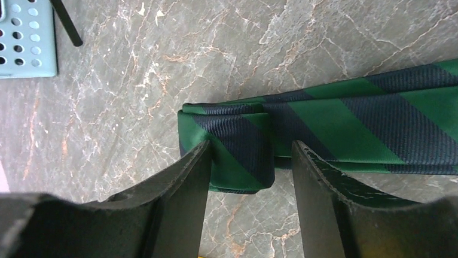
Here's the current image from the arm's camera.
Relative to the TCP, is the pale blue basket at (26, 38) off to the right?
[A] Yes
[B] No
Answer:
B
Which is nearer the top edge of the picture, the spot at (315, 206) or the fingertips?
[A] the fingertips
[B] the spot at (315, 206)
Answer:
A
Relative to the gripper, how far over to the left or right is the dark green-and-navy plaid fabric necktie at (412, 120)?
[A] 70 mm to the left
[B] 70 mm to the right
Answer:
B
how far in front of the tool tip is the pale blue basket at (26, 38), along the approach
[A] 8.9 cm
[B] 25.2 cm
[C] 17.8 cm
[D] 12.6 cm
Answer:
C
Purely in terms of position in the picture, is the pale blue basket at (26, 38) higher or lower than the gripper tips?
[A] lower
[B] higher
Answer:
B
